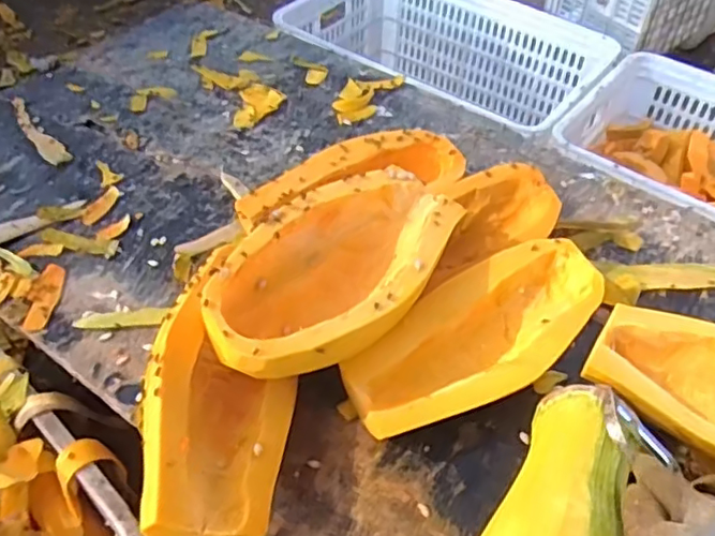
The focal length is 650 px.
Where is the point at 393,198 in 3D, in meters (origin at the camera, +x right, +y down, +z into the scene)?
(0.036, -0.068, 0.632)

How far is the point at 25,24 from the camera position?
63.79 inches

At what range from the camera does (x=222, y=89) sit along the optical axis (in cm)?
94.3

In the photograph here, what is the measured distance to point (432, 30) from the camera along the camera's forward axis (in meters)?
1.30

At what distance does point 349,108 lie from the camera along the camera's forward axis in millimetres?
907

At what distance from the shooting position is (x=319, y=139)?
86.5 centimetres

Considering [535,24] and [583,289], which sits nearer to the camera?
[583,289]

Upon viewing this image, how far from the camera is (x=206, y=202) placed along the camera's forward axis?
783 mm

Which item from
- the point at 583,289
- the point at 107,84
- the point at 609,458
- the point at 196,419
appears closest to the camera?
the point at 609,458

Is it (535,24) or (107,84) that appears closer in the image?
(107,84)

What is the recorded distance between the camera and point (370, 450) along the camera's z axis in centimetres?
56.0

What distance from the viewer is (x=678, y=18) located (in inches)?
58.62

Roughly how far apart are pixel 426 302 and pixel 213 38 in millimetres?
676

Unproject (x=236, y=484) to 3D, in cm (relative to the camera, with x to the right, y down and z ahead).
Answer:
(-9.2, 16.4, 49.7)

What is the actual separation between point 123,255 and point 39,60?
960 mm

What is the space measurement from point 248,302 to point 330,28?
0.83 meters

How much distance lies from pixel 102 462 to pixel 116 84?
59.2 centimetres

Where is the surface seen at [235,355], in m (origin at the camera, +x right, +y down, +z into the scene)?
(-0.093, 0.067, 0.503)

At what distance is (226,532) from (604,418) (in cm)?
28.8

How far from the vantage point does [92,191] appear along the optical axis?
795mm

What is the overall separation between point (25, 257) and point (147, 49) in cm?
46.0

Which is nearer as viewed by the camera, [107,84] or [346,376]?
[346,376]

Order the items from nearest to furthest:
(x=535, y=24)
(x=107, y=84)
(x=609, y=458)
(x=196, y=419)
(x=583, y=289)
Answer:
(x=609, y=458) → (x=196, y=419) → (x=583, y=289) → (x=107, y=84) → (x=535, y=24)
